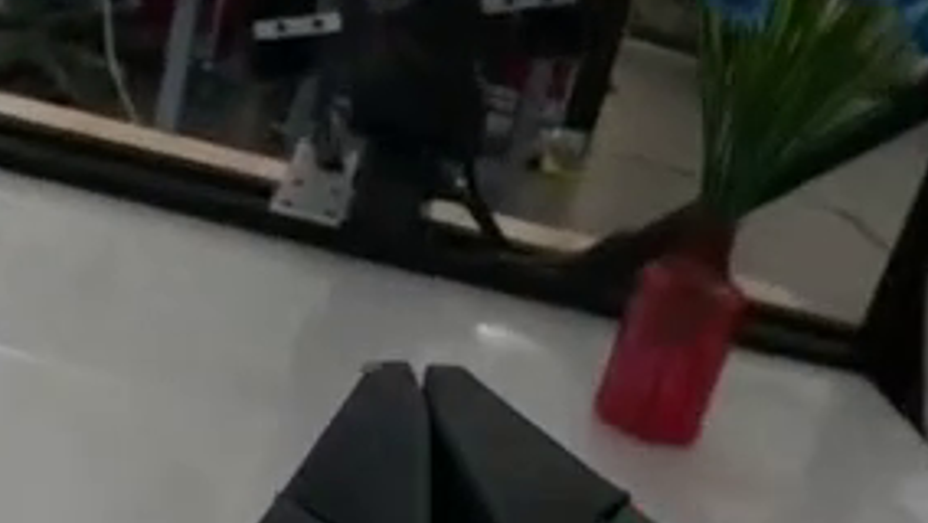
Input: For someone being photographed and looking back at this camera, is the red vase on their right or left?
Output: Left
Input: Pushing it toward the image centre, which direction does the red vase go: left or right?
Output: Left
